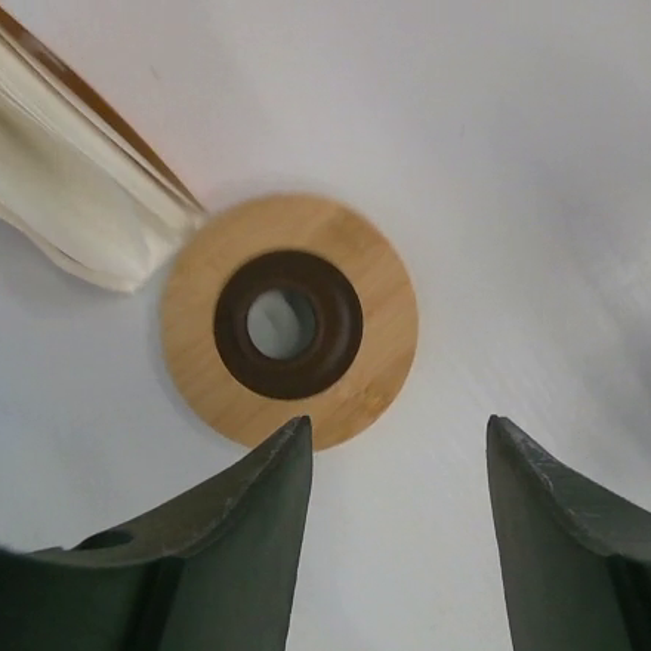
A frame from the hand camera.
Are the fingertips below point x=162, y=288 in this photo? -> yes
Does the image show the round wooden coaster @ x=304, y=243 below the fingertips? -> no
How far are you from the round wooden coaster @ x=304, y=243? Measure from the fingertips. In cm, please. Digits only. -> 14.2
